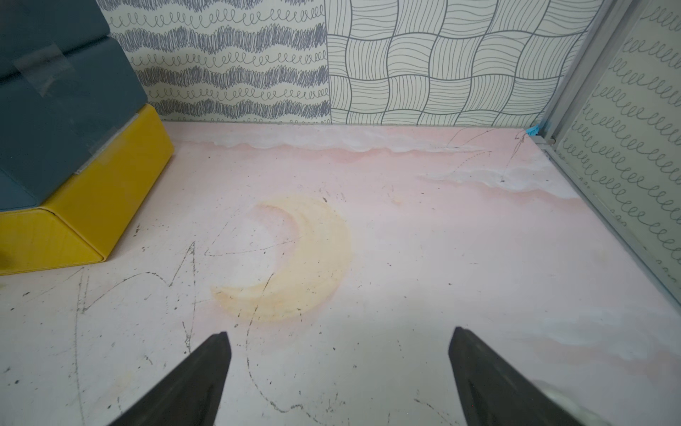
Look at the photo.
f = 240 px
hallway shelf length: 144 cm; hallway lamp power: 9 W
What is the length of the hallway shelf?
144 cm
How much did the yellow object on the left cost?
Can't tell from the photo.
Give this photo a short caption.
Gripper above a scuffed, moon-painted surface
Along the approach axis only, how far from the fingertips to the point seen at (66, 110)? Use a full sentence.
The along-axis distance from the fingertips to the point seen at (66, 110) works out to 16.8 cm.
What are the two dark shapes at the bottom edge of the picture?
They are the fingers of the gripper.
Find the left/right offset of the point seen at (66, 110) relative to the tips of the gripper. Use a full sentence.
Measured sideways from the fingers, the position of the point seen at (66, 110) is 25.2 cm to the left.
